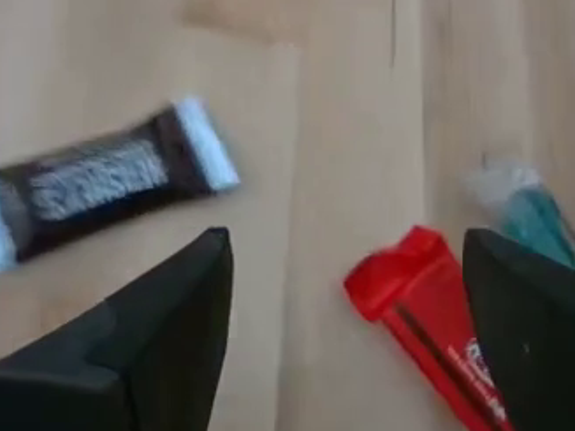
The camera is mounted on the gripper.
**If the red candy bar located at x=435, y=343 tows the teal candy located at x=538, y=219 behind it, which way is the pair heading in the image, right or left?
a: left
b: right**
a

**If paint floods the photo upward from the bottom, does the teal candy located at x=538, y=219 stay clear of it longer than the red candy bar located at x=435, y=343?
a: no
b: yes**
b

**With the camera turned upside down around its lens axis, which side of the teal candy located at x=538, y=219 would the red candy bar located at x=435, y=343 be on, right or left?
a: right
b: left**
a

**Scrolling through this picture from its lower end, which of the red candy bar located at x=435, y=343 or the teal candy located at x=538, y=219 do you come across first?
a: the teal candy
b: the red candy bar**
b

